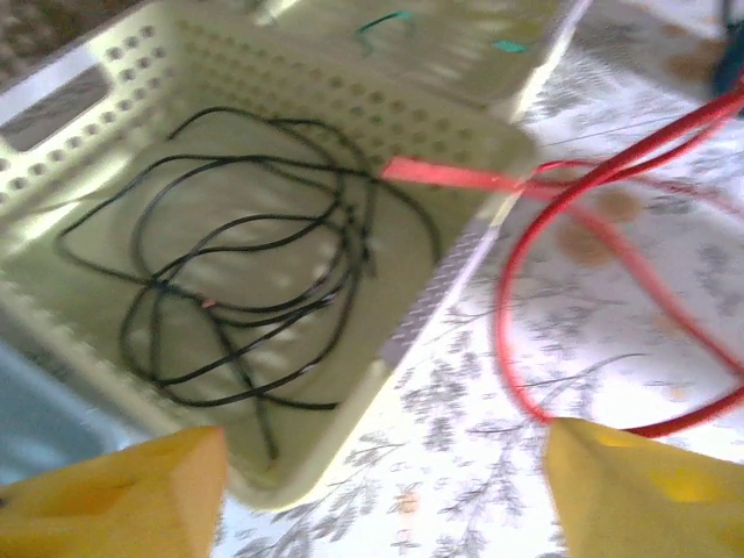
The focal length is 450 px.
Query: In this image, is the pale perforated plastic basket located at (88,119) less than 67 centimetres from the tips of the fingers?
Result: yes
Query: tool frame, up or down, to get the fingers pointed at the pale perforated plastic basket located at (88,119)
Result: up
